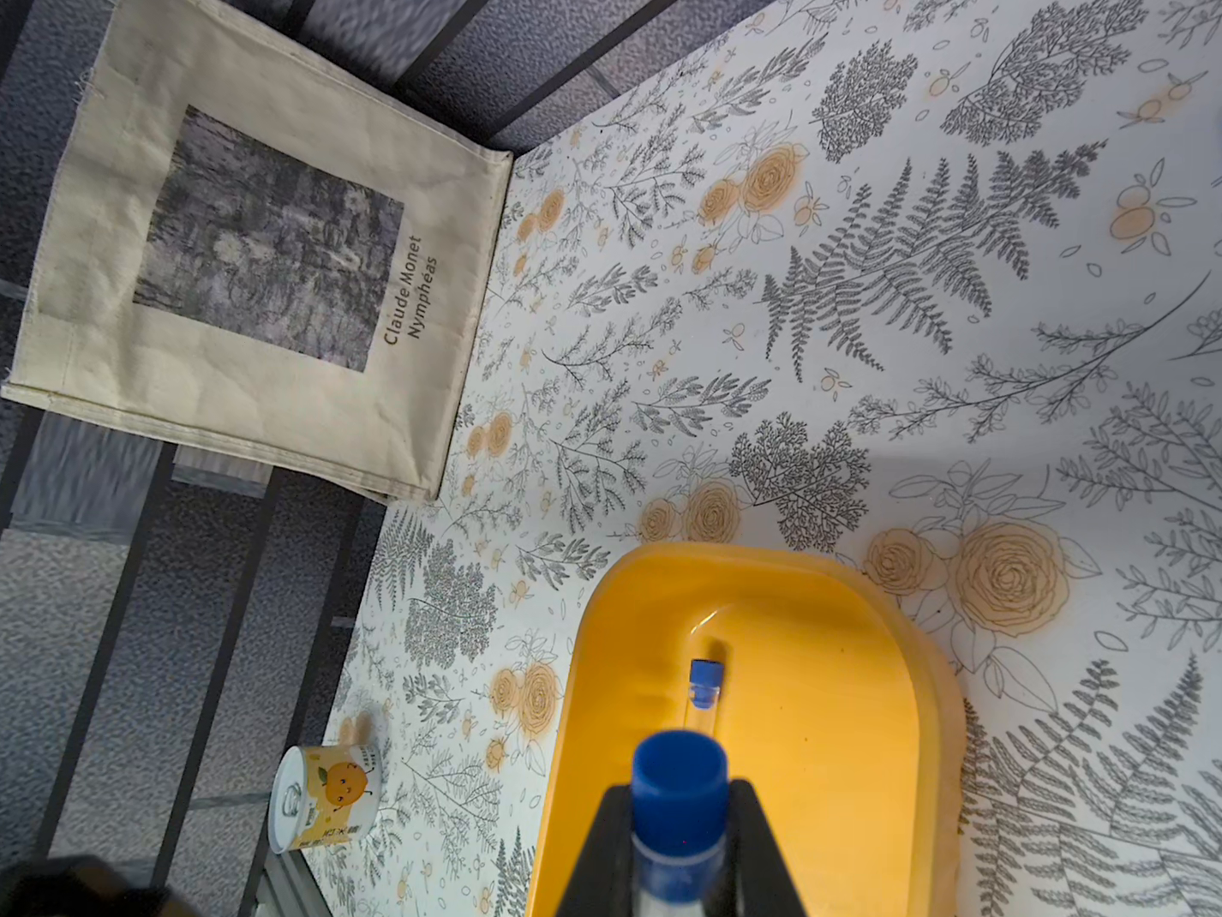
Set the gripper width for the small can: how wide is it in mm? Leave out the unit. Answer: 90
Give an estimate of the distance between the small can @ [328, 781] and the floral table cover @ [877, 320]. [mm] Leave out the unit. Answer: 520
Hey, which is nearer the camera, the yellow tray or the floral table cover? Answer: yellow tray
